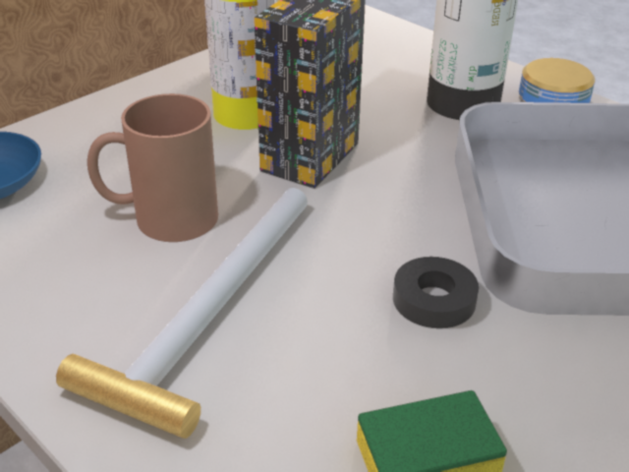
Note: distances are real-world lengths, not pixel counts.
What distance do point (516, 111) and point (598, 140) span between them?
10.2cm

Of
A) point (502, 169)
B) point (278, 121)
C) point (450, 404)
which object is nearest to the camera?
point (450, 404)

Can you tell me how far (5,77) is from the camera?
106.4 centimetres

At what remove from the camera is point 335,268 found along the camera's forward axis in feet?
2.442

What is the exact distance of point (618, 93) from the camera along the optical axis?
236.9cm

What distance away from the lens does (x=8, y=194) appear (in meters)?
0.804

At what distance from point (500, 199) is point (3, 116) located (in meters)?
0.662

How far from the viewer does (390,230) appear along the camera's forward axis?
0.790 metres

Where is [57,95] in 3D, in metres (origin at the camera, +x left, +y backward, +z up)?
(0.352, -1.133, 0.192)

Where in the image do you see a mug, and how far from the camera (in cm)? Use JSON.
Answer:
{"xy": [165, 166], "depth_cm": 72.1}

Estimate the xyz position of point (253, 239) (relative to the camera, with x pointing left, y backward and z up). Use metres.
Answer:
(0.055, -0.736, -0.003)

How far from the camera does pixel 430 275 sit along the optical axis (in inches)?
28.24

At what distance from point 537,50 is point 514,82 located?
166.4 centimetres

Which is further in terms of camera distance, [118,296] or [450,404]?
[118,296]

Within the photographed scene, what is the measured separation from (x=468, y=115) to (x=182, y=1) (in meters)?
0.534

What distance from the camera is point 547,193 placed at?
2.745 ft

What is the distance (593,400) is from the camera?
0.625 m

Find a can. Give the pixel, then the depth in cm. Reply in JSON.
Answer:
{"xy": [556, 82], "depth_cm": 96.0}

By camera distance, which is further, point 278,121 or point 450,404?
point 278,121
